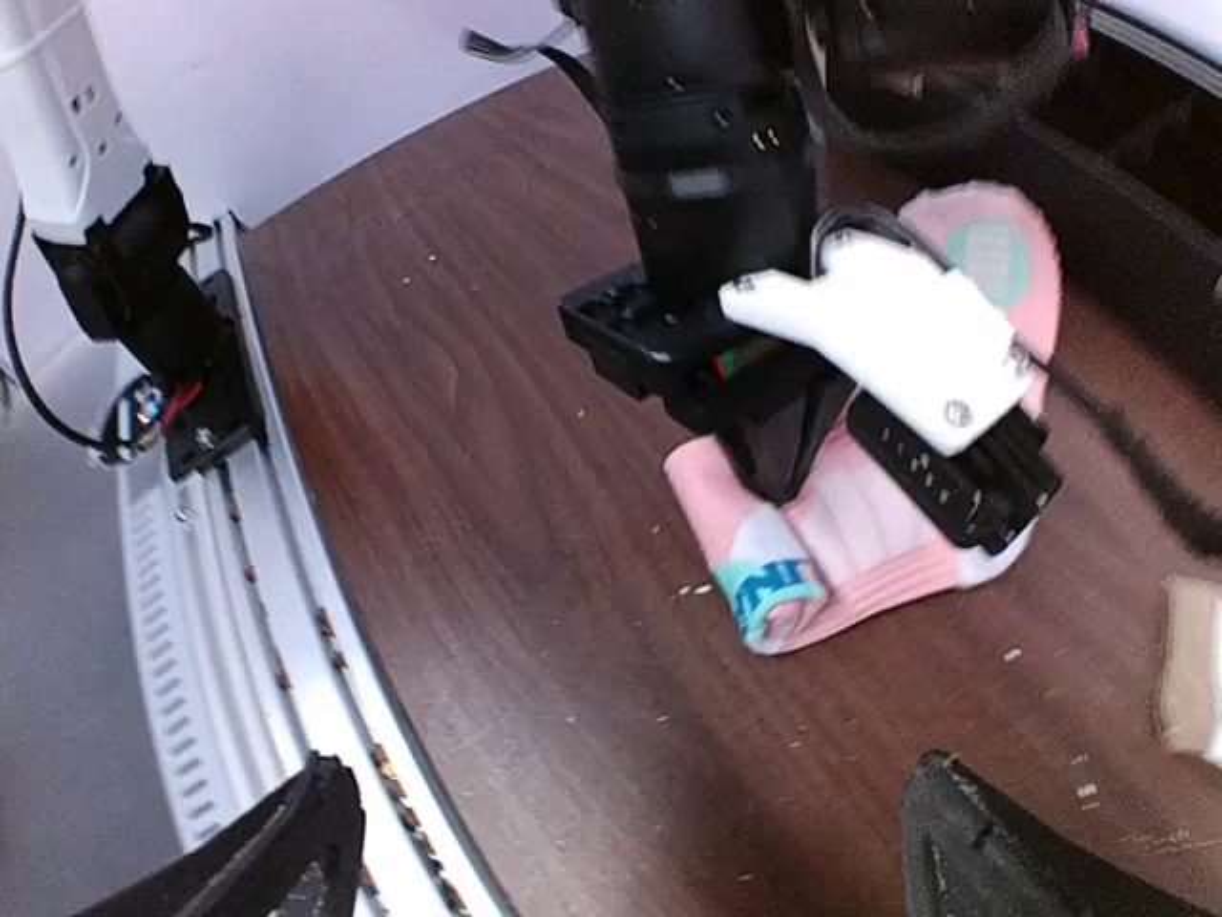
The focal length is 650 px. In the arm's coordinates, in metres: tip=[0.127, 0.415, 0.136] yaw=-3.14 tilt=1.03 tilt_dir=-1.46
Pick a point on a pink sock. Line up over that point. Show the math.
Pink sock: at (854, 554)
Going straight down, the gripper lands at: (696, 823)
Gap right in the image ≈ 0.063 m
Gap up in the image ≈ 0.089 m
Image right, in the arm's axes = (cos(yaw), sin(yaw)) = (cos(-3.14), sin(-3.14)) = (-1.000, -0.002)
Image up, in the arm's axes = (-sin(yaw), cos(yaw)) = (0.002, -1.000)
Move = gap right · image right + gap up · image up = 0.063 · (-1.000, -0.002) + 0.089 · (0.002, -1.000) = (-0.063, -0.089) m
New position = tip + move = (0.127, 0.415) + (-0.063, -0.089) = (0.064, 0.326) m
Length of the move = √((-0.063)² + (-0.089)²) = 0.109 m
Lined up before moving (within 0.02 m)? 0.109 ≥ 0.02, so no
